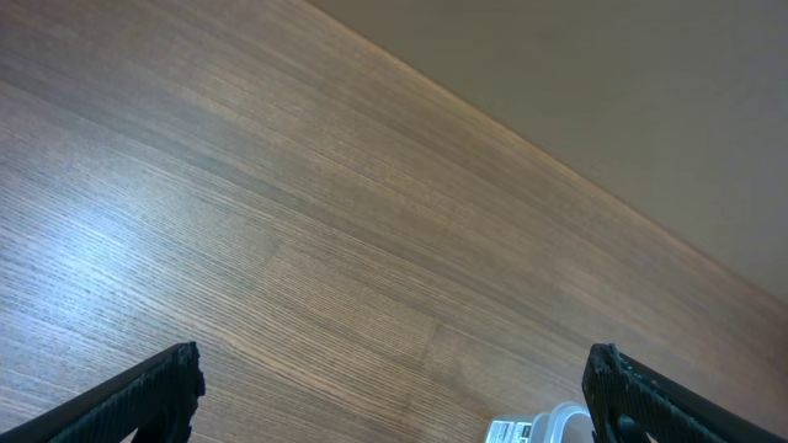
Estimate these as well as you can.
the container at 559,426 distance from fingertips = 24.2 centimetres.
